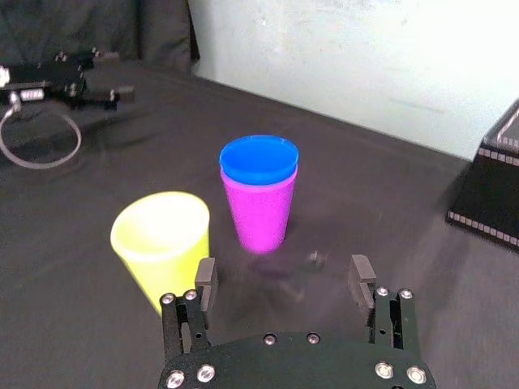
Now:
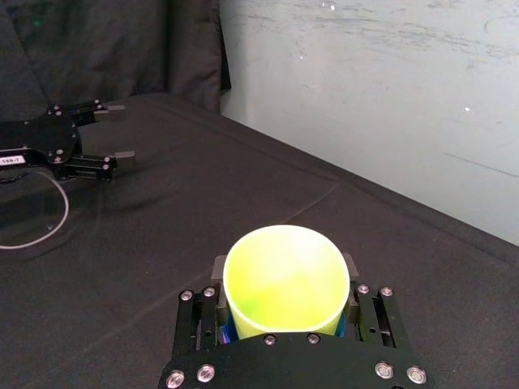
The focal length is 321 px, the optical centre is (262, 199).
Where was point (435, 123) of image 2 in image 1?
[380, 73]
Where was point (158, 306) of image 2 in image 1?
hidden
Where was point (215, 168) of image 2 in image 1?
[196, 113]
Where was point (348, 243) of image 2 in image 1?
[308, 154]
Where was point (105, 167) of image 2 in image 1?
[112, 98]
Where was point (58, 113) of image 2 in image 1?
[64, 59]
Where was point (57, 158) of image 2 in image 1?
[72, 91]
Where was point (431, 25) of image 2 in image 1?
out of view
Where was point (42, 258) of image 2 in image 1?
[63, 179]
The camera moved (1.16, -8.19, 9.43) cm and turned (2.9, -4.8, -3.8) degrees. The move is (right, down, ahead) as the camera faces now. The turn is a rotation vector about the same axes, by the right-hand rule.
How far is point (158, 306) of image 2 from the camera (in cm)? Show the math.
Same point in image 1: hidden, so can't triangulate
Estimated depth: about 28.0 cm
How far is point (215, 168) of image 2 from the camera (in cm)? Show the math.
Same point in image 1: (196, 113)
Lens distortion: small
With the camera's turn undone = (196, 113) rotated by (-2.9, 4.8, 3.8) degrees = (229, 128)
Disparity in y = 128 - 168 = -40 px
Pixels from centre = 128 - 199 = -71 px
Depth = (focal length * move down - pixels from centre * move ahead) / disparity = (321 * (-8.19) - (-71) * 9.43) / (-40) = (-2628.99 - (-669.53)) / (-40) = -1959.46 / (-40) = 49.0 cm
